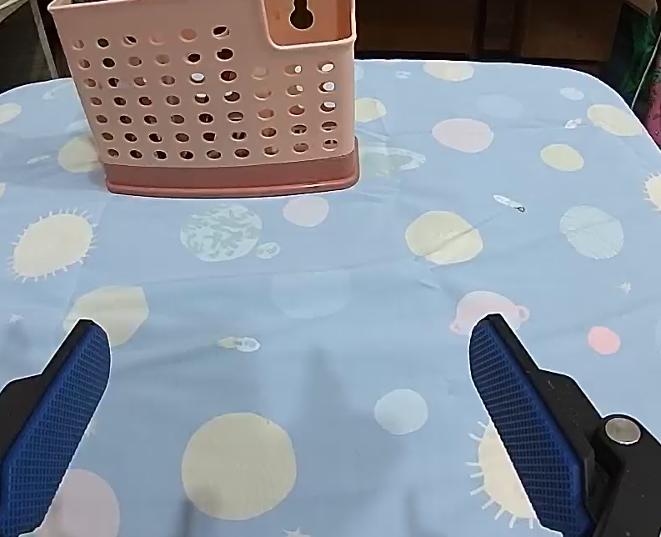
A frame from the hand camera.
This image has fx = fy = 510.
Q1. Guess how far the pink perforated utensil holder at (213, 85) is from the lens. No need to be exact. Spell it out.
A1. two hundred eighty-eight millimetres

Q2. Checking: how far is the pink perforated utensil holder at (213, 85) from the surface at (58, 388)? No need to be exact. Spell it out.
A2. two hundred forty millimetres

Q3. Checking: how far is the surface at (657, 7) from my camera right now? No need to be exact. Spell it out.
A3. seven hundred twenty-seven millimetres

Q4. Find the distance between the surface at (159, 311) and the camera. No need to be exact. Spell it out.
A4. two hundred eighty-two millimetres

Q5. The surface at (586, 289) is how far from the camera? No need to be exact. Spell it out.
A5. two hundred eighty-one millimetres

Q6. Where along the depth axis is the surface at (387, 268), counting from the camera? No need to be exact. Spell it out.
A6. two hundred ninety-nine millimetres

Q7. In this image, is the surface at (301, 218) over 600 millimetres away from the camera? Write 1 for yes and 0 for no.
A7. 0

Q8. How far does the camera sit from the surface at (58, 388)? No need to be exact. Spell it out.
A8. eighty-eight millimetres

